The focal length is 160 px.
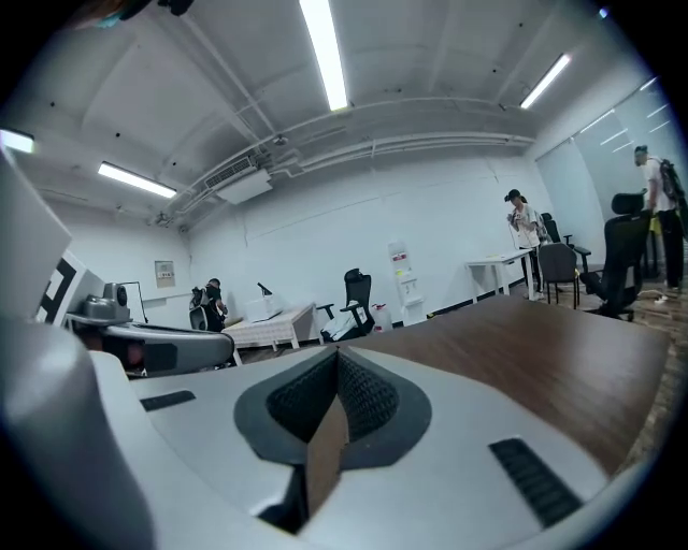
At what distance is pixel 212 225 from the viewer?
2.901 metres

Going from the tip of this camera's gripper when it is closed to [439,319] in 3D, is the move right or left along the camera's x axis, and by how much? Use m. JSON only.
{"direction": "right", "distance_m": 0.464}

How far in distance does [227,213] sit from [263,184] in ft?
3.905

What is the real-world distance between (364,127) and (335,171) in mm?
944

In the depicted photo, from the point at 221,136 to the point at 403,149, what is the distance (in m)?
2.772

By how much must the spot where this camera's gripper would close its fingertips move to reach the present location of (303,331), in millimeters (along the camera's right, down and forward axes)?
(-596, 971, 2467)

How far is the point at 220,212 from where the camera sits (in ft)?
9.389

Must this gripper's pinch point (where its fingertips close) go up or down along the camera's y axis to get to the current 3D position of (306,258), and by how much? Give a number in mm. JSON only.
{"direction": "up", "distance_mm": 241}

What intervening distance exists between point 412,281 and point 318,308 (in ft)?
4.353

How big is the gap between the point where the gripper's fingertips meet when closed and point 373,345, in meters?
0.609

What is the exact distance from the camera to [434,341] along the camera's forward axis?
516mm

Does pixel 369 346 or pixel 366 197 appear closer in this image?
pixel 369 346

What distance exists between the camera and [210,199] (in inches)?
100.53

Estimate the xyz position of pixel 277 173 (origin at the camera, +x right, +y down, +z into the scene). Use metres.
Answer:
(-1.047, -1.631, 2.416)

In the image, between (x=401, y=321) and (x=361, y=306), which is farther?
(x=401, y=321)

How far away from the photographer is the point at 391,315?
2413 mm

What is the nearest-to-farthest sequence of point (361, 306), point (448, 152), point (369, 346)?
1. point (369, 346)
2. point (361, 306)
3. point (448, 152)

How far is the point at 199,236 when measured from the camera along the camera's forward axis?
2.961m

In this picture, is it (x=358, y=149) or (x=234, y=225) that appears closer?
(x=358, y=149)

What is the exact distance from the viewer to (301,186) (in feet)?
8.622

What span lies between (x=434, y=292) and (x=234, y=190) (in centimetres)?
359.5

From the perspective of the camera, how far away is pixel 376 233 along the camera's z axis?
2.453 metres

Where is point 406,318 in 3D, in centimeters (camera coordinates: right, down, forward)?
(92.6, 67.4, 210.8)

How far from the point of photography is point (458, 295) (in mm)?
2284

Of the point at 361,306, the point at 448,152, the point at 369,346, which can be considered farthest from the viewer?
the point at 448,152

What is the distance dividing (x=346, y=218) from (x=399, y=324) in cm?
188.3

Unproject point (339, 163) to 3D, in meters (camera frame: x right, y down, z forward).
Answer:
(-0.014, -1.853, 2.543)
